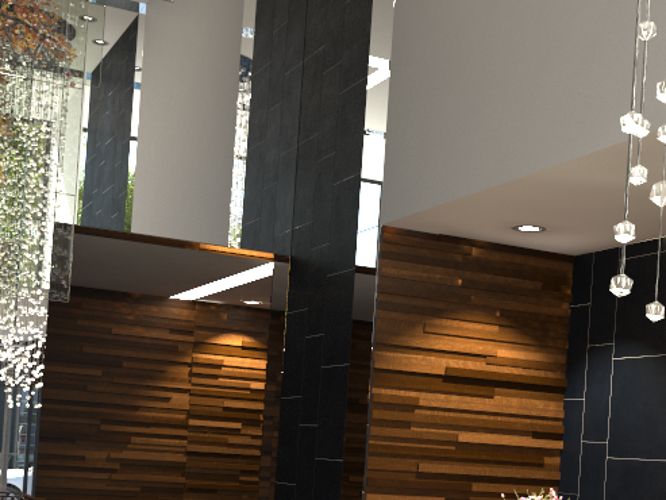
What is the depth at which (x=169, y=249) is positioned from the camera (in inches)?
312

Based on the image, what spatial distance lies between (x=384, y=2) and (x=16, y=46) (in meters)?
2.04

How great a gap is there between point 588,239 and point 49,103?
2989mm

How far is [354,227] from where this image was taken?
272 inches

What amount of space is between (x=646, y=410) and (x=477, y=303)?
1164 millimetres

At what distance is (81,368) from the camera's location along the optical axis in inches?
397

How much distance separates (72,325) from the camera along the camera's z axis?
33.1ft

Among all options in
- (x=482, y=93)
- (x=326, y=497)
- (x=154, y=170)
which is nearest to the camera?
(x=482, y=93)

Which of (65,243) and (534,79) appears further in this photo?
(65,243)

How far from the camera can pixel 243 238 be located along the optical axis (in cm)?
771

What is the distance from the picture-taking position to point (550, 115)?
5.12m

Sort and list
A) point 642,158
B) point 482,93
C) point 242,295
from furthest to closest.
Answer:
1. point 242,295
2. point 482,93
3. point 642,158

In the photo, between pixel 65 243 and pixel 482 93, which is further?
pixel 65 243

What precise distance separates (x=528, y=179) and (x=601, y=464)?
79.9 inches

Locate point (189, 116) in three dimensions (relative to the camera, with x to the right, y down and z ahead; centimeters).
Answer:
(-90, -82, 767)

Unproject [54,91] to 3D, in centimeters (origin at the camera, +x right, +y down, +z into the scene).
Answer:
(-145, -81, 641)

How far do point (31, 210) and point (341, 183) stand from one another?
73.4 inches

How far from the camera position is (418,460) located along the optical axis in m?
6.48

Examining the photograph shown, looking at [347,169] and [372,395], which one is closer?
[372,395]

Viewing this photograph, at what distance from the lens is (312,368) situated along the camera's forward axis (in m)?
7.22

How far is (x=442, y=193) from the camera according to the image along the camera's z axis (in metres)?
5.95

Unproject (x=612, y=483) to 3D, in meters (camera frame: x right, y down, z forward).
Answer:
(1.57, 1.29, 6.35)

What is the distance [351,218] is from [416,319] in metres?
0.77
